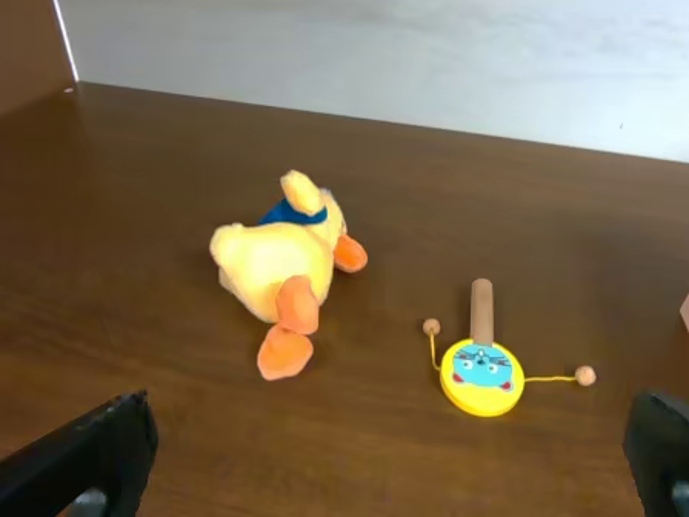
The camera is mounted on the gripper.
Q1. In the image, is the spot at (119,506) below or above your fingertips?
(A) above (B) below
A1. B

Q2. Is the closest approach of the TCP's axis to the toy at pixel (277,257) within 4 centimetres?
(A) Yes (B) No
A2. B

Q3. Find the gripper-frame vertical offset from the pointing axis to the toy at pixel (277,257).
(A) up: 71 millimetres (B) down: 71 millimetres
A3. B

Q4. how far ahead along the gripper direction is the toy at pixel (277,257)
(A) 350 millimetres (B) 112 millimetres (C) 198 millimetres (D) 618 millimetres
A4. C

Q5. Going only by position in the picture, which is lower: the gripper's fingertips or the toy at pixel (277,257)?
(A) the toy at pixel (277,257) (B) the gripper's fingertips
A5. B

